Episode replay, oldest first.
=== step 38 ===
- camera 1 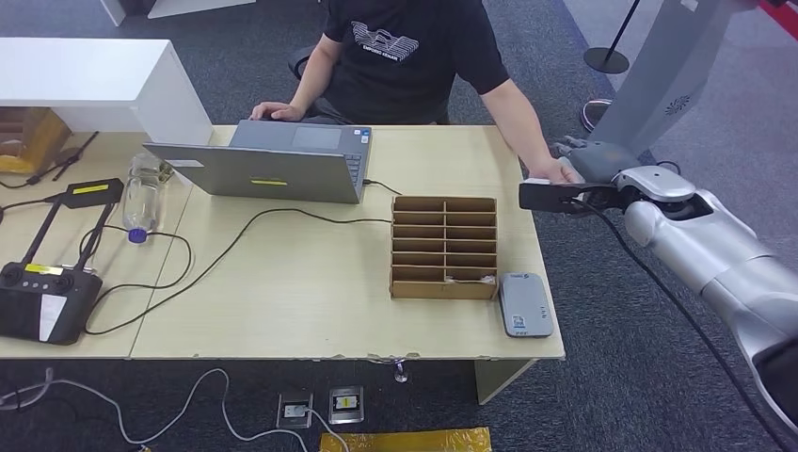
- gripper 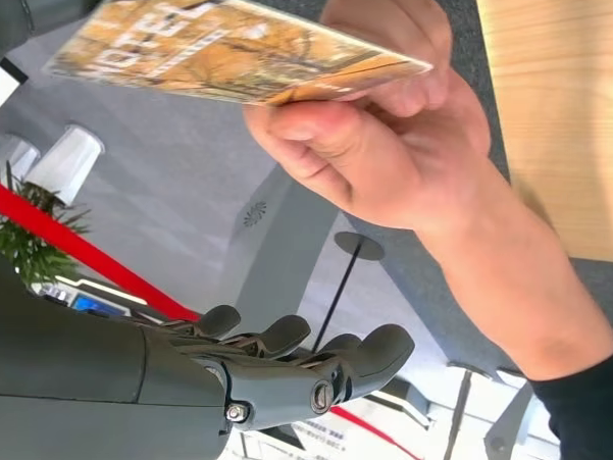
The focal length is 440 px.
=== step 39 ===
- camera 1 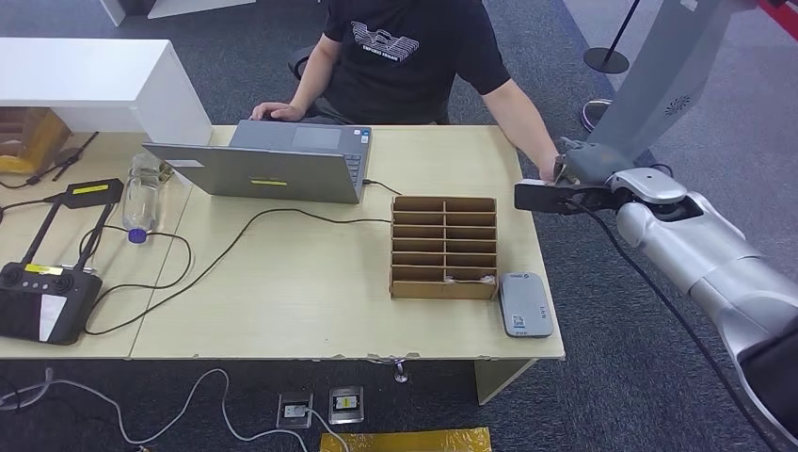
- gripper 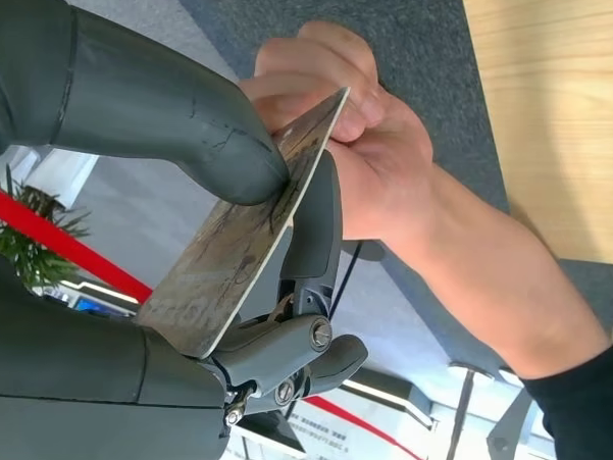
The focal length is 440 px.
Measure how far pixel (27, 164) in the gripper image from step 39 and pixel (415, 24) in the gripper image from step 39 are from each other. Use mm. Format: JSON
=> {"value_mm": 3164}
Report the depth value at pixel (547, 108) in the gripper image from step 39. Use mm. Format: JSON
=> {"value_mm": 287}
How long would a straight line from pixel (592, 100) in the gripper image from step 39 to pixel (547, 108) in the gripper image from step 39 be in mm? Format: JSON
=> {"value_mm": 23}
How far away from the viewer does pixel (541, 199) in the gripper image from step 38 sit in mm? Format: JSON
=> {"value_mm": 366}
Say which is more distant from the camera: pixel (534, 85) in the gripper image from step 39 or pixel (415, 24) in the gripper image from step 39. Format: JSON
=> {"value": "pixel (415, 24) in the gripper image from step 39"}
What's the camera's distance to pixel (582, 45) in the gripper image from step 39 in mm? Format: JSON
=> {"value_mm": 245}
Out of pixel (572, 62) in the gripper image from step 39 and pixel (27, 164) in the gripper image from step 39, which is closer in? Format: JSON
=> {"value": "pixel (572, 62) in the gripper image from step 39"}
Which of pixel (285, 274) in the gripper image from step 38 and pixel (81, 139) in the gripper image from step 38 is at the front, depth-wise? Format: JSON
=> {"value": "pixel (285, 274) in the gripper image from step 38"}
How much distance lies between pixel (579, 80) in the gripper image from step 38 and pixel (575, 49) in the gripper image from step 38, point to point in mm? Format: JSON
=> {"value_mm": 22}
